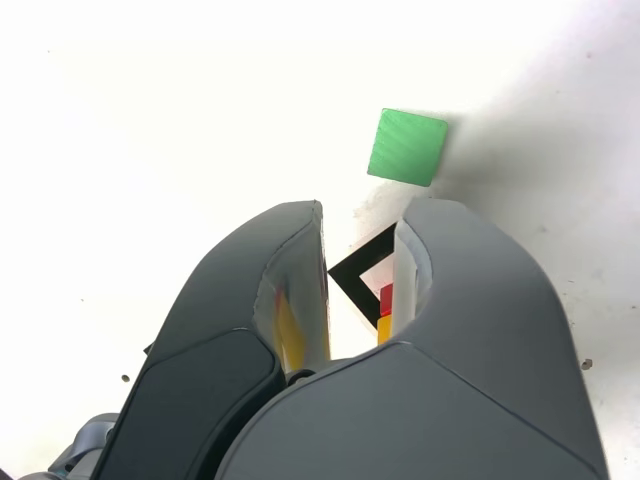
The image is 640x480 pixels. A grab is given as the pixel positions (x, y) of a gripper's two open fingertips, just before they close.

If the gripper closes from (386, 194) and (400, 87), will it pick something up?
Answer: Yes

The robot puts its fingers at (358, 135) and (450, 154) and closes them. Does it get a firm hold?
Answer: Yes

